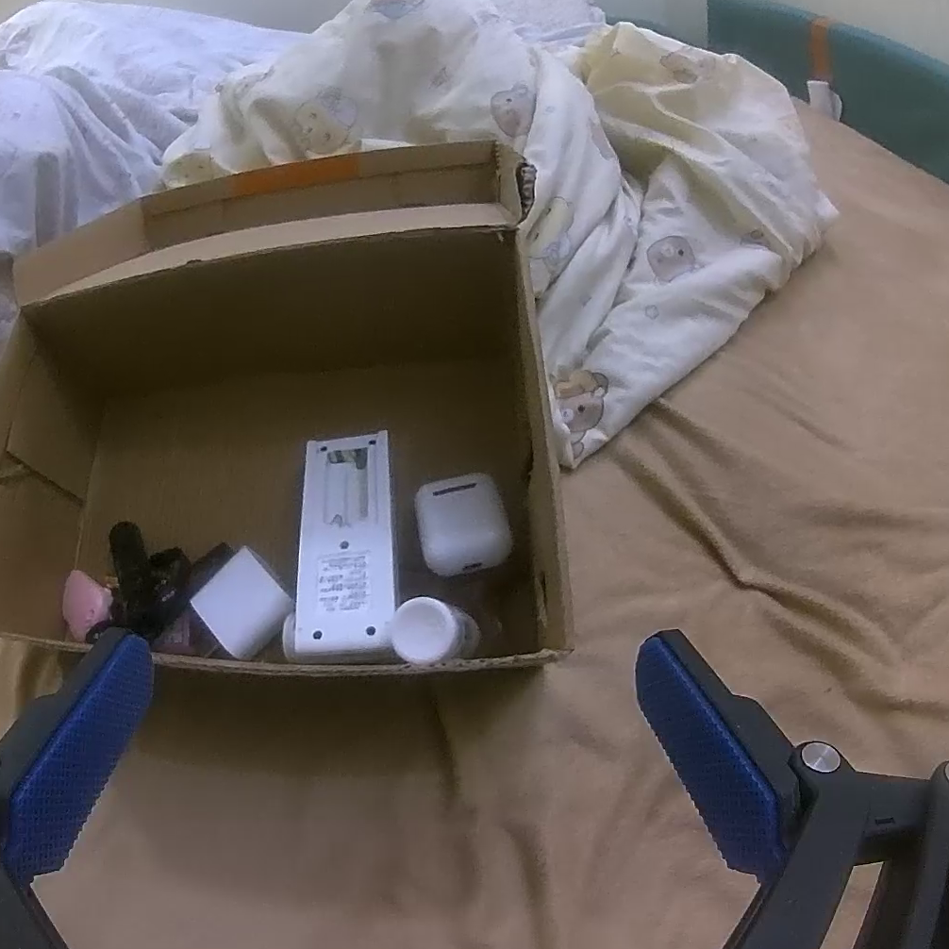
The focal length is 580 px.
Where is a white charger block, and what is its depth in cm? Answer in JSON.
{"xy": [239, 605], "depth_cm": 26.8}
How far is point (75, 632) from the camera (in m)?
0.282
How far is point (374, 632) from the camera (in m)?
0.232
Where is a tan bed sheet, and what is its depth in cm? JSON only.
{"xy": [734, 666], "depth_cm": 22.7}
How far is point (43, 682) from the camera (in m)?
0.274
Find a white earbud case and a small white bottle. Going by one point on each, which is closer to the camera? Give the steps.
White earbud case: pixel (462, 524), depth ≈ 26.4 cm
Small white bottle: pixel (432, 630), depth ≈ 21.6 cm
Depths: 21.6 < 26.4
Answer: small white bottle
